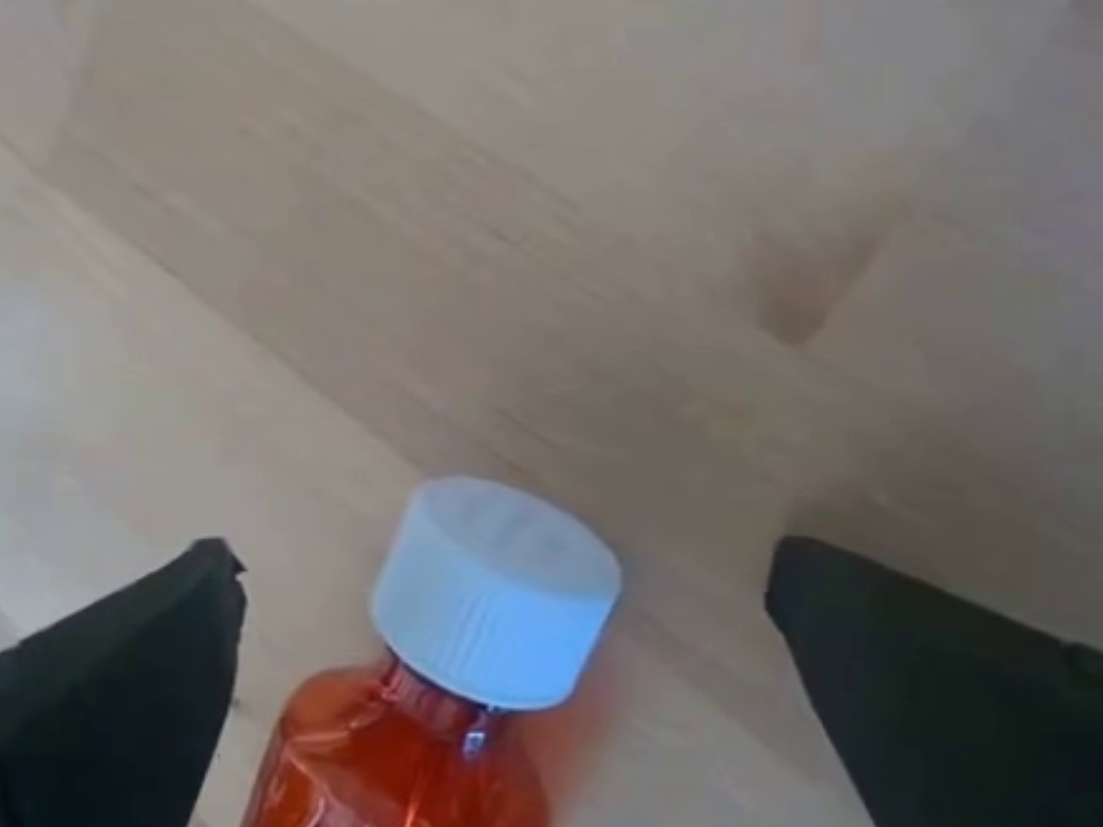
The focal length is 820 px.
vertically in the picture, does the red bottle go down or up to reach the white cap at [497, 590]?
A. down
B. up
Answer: B
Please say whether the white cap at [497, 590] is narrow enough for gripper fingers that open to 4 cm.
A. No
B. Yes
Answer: B
